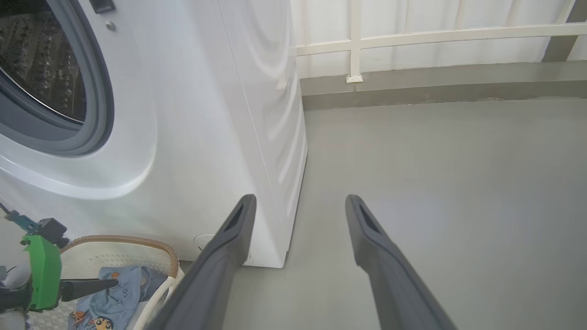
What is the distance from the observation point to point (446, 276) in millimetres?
385

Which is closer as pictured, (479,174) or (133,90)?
(133,90)

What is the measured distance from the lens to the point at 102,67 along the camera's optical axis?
231 mm

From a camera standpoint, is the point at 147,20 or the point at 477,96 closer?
the point at 147,20

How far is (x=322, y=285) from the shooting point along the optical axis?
0.408 m

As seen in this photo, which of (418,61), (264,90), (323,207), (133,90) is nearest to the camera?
(133,90)

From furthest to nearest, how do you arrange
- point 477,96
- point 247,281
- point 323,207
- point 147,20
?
point 477,96 → point 323,207 → point 247,281 → point 147,20

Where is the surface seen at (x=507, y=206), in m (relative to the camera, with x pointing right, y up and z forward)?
(0.467, -0.091, 0.472)

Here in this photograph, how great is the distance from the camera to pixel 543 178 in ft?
1.687

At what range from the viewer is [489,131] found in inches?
27.59

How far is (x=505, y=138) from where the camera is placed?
0.657 meters

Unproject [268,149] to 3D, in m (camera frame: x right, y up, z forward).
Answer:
(-0.034, 0.022, 0.334)

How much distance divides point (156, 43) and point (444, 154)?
719 millimetres

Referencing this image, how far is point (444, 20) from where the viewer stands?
83.5cm

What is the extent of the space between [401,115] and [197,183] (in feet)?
2.652

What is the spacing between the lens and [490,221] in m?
0.453

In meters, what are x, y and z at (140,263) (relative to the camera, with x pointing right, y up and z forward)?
(-0.282, -0.185, 0.419)

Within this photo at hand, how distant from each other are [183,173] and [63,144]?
20.5cm

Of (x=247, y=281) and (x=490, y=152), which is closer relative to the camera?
(x=247, y=281)

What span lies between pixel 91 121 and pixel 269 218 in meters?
0.265

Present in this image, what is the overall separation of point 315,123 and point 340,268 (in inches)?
23.72

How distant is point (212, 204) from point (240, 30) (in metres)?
0.225

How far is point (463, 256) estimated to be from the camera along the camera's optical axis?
0.408 metres
